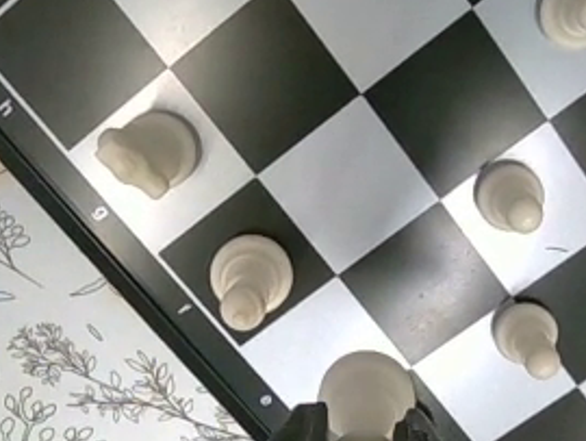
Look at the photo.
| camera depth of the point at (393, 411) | 0.149 metres. |
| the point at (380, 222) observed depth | 0.207 metres. |
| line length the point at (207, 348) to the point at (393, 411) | 0.080 metres. |
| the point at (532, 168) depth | 0.202 metres. |
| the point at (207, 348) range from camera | 0.218 metres. |
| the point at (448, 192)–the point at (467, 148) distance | 0.011 metres. |
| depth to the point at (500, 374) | 0.215 metres. |
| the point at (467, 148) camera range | 0.201 metres. |
